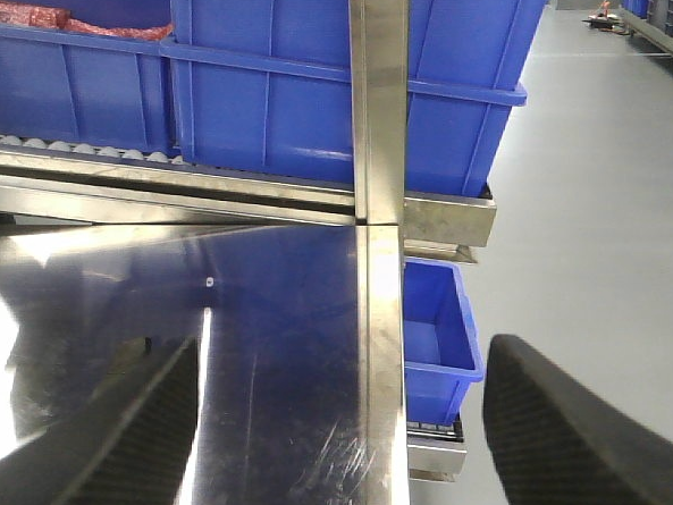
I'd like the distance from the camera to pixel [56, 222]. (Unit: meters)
0.782 meters.
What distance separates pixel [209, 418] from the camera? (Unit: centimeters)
About 49.9 centimeters from the camera.
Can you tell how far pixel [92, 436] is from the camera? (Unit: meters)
0.081 meters, roughly.
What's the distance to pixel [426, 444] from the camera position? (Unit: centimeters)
Roughly 119.8 centimeters.
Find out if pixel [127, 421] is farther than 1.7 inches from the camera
yes
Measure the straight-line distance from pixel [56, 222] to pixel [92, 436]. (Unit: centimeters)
About 78.7 centimeters.
